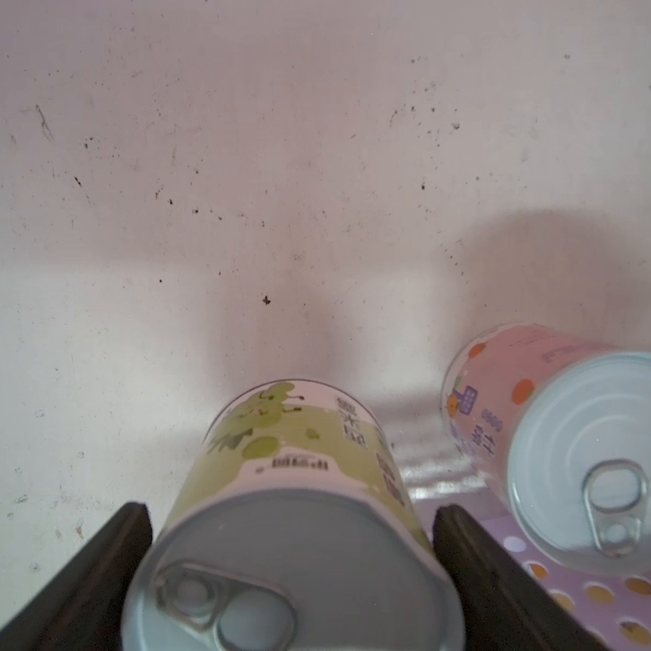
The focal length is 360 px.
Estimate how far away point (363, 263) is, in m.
0.176
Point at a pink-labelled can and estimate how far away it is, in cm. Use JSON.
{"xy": [587, 445], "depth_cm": 12.3}
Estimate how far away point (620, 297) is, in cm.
17.3
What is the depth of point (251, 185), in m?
0.174
